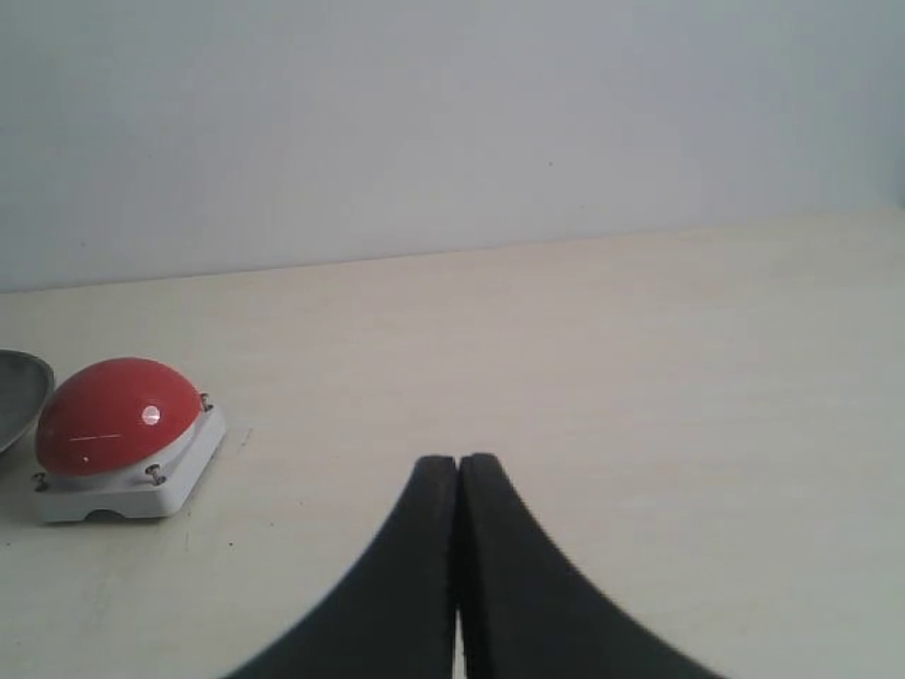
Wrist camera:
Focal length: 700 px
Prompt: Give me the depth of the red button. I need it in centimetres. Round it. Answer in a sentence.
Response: It's 39 cm away.

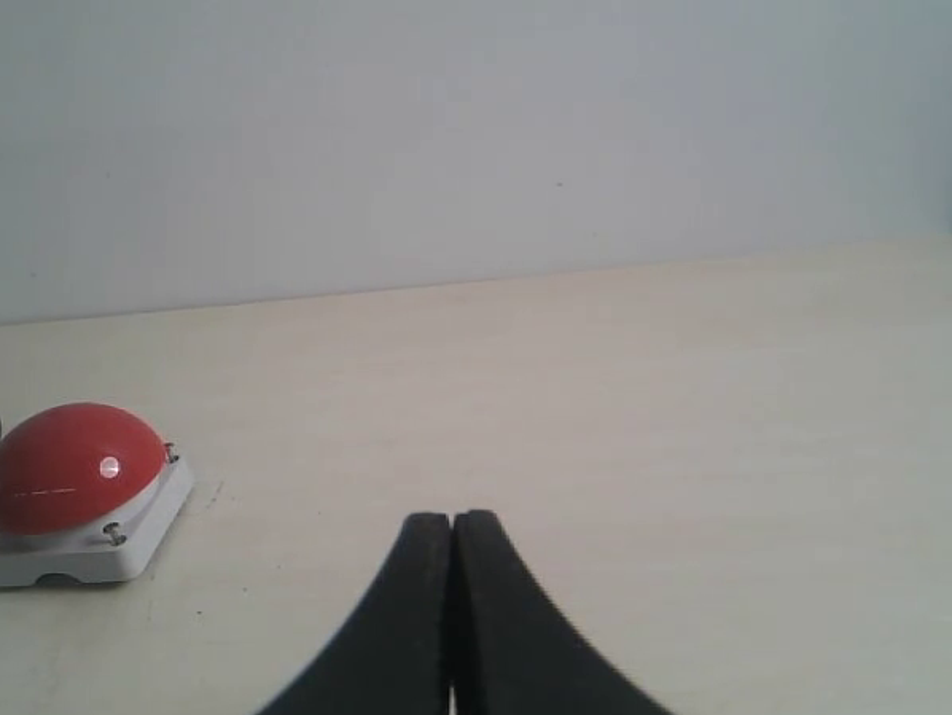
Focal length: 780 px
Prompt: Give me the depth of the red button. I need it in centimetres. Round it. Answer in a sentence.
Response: It's 39 cm away.

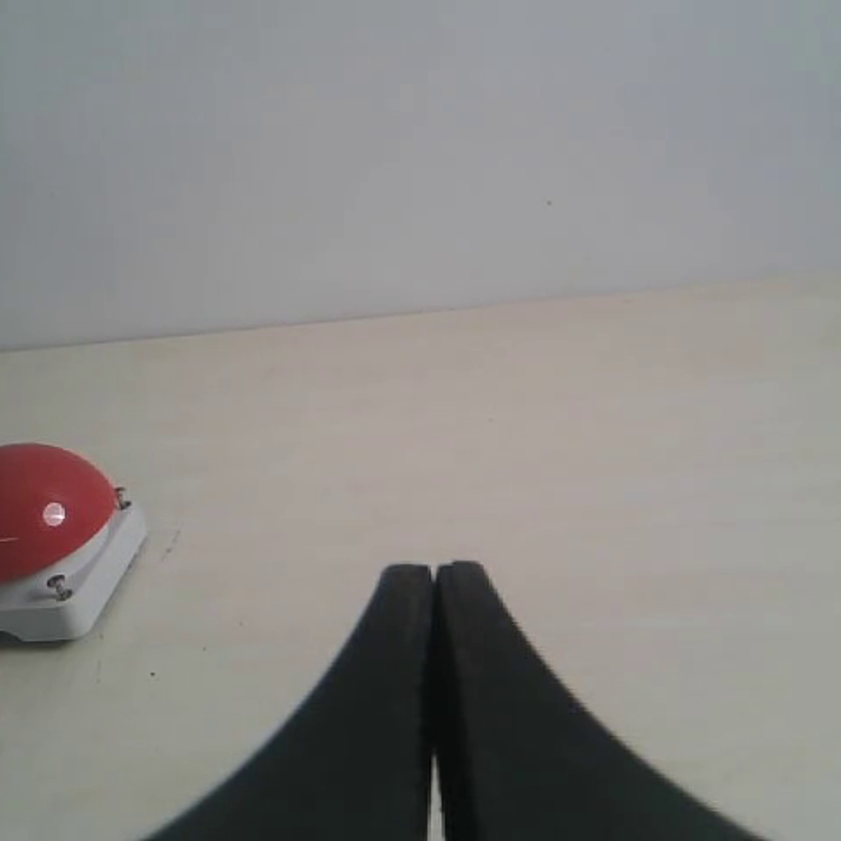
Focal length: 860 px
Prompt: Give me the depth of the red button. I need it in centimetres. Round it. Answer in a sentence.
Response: It's 39 cm away.

